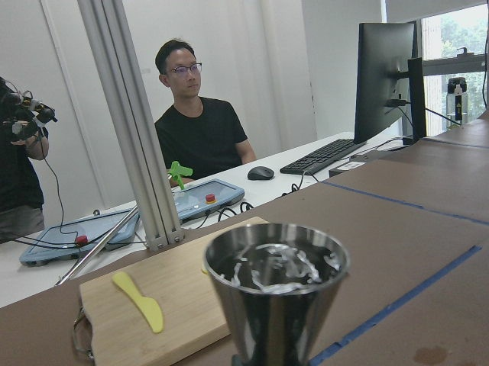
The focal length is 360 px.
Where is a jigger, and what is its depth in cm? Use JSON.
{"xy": [277, 274], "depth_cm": 13.8}
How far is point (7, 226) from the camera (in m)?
1.285
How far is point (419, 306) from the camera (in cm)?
40.5
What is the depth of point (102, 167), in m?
2.426
